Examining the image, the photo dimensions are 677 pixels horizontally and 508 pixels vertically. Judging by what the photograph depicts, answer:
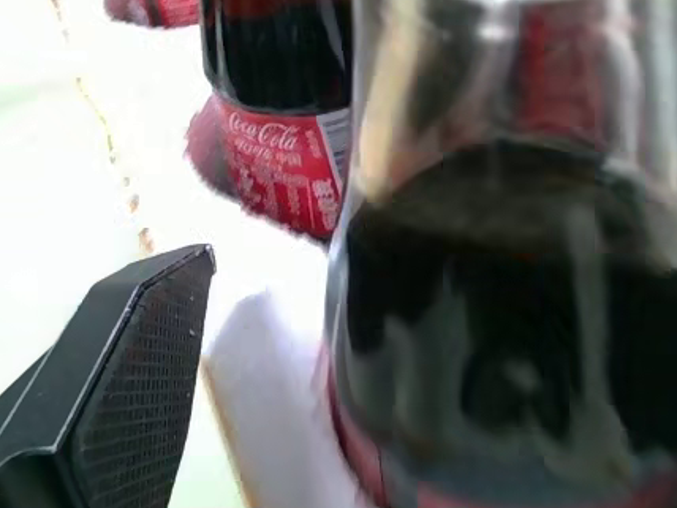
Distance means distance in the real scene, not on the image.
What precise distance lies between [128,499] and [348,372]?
3.1cm

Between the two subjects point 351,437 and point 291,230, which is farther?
point 291,230

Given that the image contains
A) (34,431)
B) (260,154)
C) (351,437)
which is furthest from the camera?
(260,154)

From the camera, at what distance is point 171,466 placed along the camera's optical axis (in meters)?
0.081

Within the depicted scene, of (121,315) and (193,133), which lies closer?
(121,315)

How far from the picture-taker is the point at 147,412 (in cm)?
7.3

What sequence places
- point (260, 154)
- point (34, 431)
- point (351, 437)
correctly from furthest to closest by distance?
point (260, 154), point (351, 437), point (34, 431)

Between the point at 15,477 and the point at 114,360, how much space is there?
14mm

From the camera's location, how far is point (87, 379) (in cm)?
6.3

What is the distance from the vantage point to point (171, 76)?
175 mm

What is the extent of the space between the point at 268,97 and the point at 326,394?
5.9 centimetres

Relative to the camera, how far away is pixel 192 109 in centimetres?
16.3

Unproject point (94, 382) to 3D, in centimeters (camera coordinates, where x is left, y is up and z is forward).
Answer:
(2.4, -1.3, 6.3)

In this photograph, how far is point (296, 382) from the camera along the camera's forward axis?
0.342 ft

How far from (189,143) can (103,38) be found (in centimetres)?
7.3

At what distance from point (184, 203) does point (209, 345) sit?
0.041 metres

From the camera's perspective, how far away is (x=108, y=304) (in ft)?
0.242

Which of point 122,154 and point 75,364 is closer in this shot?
point 75,364

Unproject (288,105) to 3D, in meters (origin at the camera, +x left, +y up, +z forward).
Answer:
(0.010, 0.029, 0.122)

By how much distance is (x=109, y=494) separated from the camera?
64 mm

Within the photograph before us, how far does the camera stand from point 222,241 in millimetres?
129

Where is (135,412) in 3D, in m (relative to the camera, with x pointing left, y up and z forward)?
(0.022, -0.017, 0.070)

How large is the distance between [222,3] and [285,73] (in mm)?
19
